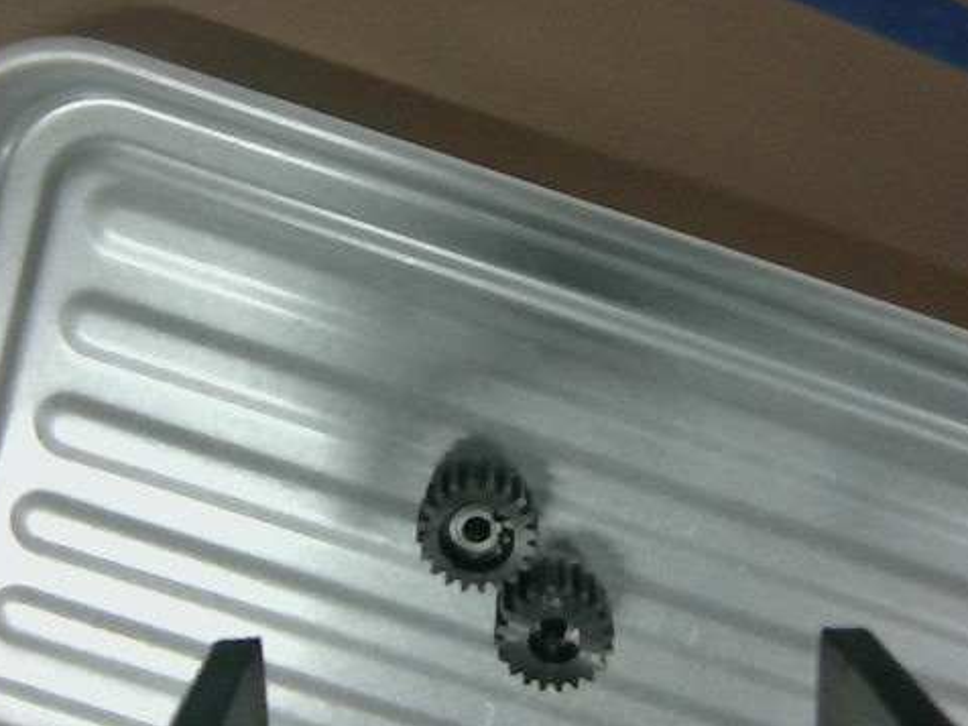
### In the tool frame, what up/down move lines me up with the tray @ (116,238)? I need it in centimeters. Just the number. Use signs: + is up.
7.1

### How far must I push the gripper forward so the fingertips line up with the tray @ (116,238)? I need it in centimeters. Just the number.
1.8

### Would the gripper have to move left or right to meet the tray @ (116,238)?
left

